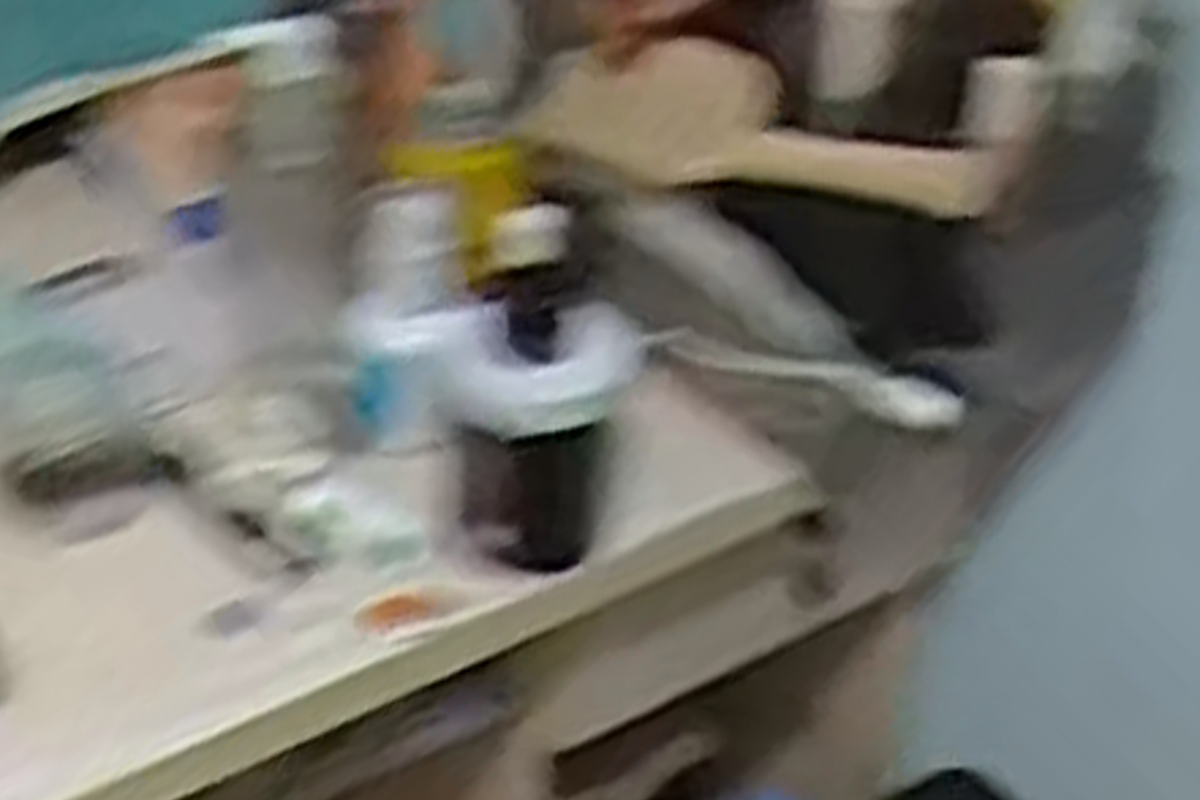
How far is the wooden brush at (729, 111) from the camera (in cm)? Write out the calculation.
Edges: (522, 114), (1009, 166)
Physical span parallel to the image plane ≈ 21.7 cm
Span in pixels = √((1009 - 522)² + (166 - 114)²) = 490 px
Focal length ≈ 2130 px
Depth = focal length · physical span / span in pixels = 2130 · 21.7 / 490 = 94.3 cm
